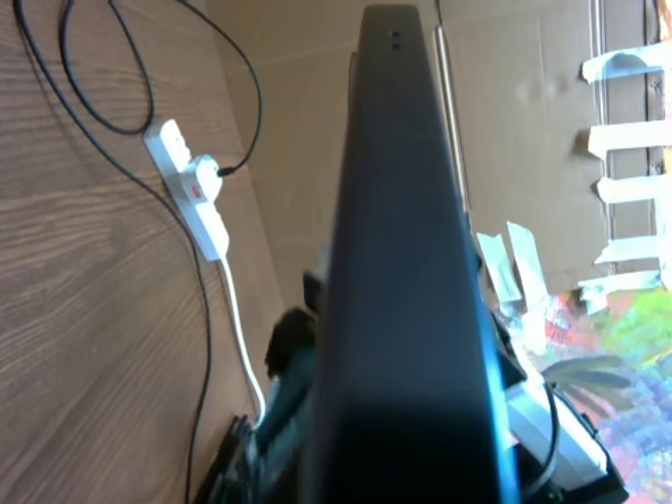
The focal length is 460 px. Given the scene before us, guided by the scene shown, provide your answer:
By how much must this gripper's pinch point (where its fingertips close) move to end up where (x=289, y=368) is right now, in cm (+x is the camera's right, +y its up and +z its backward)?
(-3.5, -4.3, -20.6)

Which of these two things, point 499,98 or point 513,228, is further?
point 513,228

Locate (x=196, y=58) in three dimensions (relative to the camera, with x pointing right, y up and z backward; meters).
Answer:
(-0.241, 0.337, -0.802)

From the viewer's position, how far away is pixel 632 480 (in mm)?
1143

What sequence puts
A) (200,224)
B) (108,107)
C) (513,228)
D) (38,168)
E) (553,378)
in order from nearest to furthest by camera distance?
(38,168)
(108,107)
(200,224)
(513,228)
(553,378)

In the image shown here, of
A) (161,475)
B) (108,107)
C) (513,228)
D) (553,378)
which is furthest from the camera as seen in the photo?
(553,378)

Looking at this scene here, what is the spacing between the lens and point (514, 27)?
0.869 metres

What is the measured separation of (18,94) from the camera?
1.261 ft

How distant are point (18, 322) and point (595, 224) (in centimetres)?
102.7

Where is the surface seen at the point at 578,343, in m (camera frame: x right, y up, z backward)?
(0.584, -0.220, -1.056)

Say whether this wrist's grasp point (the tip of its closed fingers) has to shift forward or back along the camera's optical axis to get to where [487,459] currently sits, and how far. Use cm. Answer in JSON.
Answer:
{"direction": "back", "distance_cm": 4.9}

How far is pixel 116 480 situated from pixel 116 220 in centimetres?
24.9

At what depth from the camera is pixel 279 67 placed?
921 mm

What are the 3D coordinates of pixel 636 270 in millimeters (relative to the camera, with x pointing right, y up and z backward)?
(685, -43, -993)

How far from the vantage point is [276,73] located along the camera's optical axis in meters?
0.925

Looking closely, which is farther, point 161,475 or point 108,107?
point 108,107

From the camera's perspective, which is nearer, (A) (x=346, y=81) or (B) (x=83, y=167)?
(B) (x=83, y=167)

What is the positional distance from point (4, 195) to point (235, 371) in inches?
17.07

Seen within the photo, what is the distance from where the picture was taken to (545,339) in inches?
41.72

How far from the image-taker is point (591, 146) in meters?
0.922

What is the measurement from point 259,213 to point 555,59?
2.244 ft

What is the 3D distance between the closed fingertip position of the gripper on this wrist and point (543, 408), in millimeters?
380

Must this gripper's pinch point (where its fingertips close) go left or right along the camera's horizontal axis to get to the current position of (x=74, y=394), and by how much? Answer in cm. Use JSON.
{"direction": "left", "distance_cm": 21.7}

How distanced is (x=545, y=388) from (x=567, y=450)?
8.1 cm

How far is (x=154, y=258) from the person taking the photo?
1.782 ft

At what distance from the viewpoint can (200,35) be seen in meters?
0.838

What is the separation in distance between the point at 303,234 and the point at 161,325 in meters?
0.519
